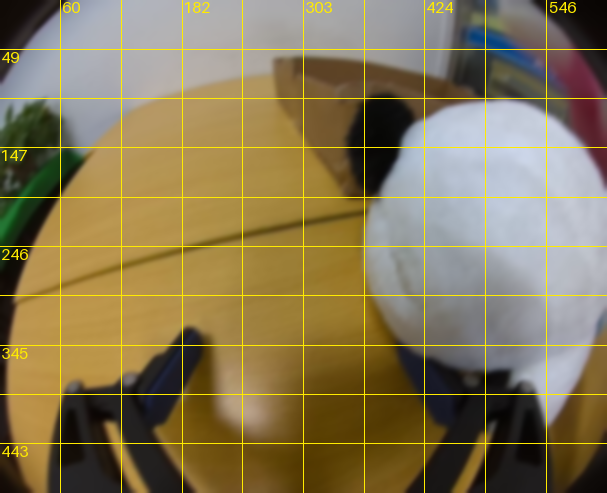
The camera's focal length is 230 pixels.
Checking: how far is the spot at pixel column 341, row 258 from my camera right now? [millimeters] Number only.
150
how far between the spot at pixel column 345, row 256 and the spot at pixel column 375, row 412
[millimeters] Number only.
96
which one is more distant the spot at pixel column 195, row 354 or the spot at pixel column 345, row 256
spot at pixel column 345, row 256
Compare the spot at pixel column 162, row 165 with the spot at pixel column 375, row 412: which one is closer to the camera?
spot at pixel column 375, row 412
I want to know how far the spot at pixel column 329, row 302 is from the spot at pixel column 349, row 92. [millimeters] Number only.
131
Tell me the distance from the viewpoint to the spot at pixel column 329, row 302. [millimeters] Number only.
131
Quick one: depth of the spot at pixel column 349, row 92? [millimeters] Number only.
117
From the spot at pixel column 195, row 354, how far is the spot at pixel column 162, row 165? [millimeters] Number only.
242
